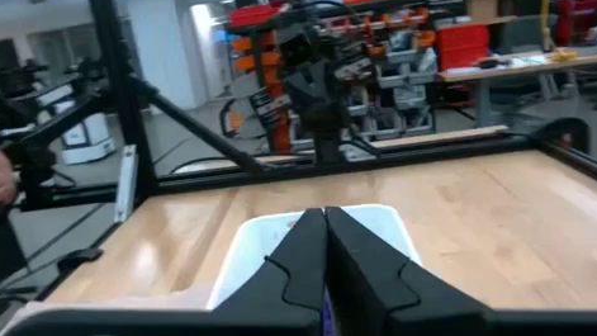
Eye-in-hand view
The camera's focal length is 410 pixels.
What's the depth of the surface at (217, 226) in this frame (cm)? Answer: About 67.8 cm
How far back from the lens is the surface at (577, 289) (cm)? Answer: About 40.0 cm
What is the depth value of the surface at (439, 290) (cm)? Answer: About 6.3 cm
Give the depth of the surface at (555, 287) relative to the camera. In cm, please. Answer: About 40.8 cm
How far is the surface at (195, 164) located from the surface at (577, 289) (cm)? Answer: About 84.0 cm
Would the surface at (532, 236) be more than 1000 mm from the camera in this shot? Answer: No
